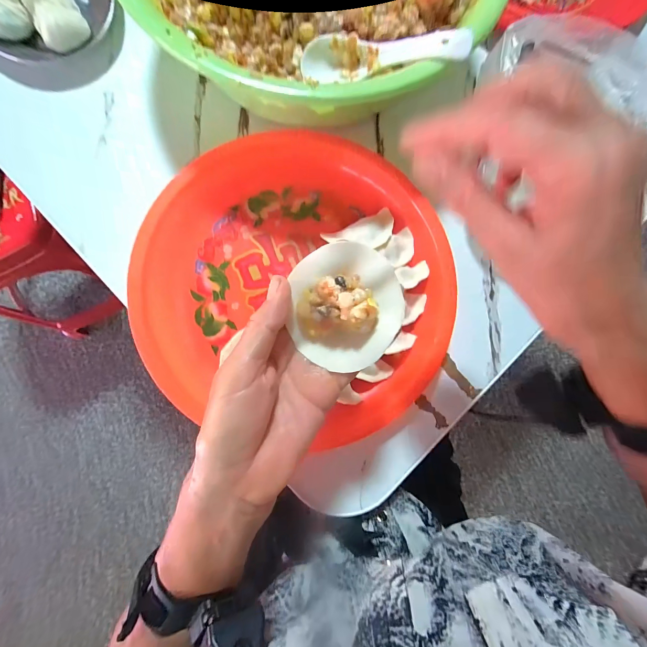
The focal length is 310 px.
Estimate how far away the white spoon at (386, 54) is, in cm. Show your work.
Edges: (300, 59), (471, 51)
True span parallel to the image plane ~ 14.0 cm
Apparent span = sqrt((471 - 300)**2 + (59 - 51)**2) = 171 px
Distance from the camera = focal length * true span / apparent span = 310 * 14.0 / 171 = 25.4 cm
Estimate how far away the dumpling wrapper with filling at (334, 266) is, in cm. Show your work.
Edges: (346, 240), (346, 374)
True span parallel to the image plane ~ 8.1 cm
Apparent span = 374 - 240 = 134 px
Distance from the camera = focal length * true span / apparent span = 310 * 8.1 / 134 = 18.7 cm
